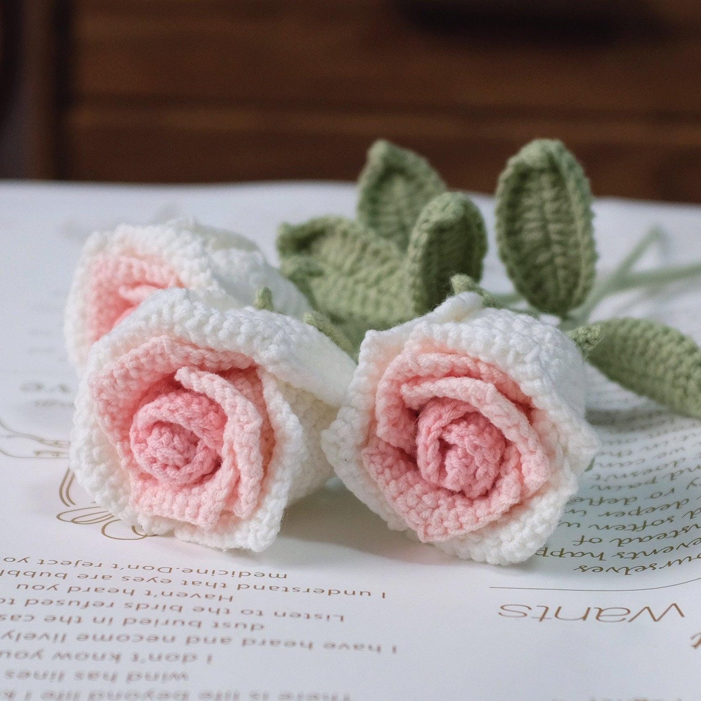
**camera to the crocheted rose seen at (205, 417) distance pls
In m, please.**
From the lens, the crocheted rose seen at (205, 417) is about 0.280 m away.

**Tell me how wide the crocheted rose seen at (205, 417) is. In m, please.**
The crocheted rose seen at (205, 417) is approximately 0.055 m in width.

